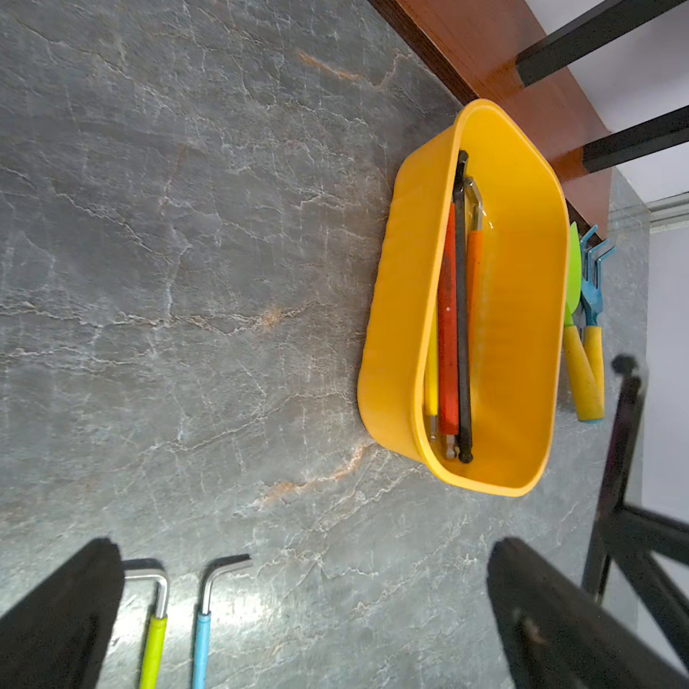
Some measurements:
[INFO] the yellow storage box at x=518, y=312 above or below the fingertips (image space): above
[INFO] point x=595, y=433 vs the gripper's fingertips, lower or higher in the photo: higher
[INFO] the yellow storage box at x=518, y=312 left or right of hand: right
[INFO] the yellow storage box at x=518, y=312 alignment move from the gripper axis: 188 millimeters right; 42 millimeters down
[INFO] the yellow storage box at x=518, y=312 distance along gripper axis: 244 millimeters
